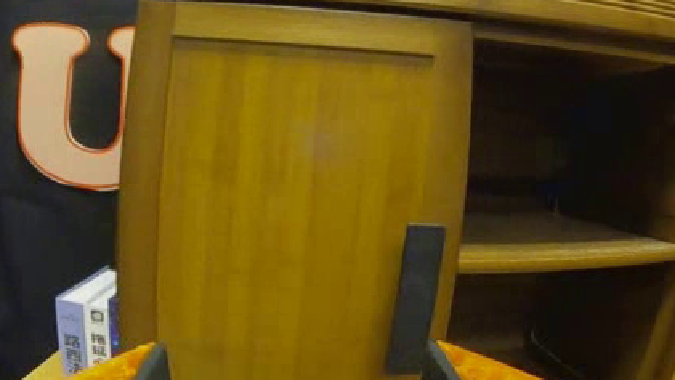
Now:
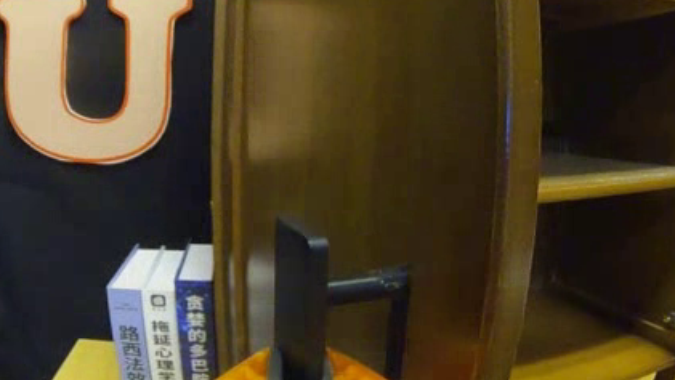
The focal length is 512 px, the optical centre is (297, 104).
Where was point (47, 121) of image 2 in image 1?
[51, 147]
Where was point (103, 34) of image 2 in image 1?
[102, 72]
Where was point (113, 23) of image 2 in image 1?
[111, 62]
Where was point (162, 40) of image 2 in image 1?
hidden
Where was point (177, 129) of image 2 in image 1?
hidden
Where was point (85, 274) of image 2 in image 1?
hidden
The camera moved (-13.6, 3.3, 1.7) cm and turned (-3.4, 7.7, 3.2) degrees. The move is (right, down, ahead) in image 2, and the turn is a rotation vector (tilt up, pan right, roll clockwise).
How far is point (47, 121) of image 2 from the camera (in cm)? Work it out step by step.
Same point in image 1: (51, 147)
Lens distortion: too large to triangulate
Depth ~ 76.9 cm
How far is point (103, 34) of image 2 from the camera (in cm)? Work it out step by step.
Same point in image 1: (102, 72)
Lens distortion: too large to triangulate
Depth ~ 77.2 cm
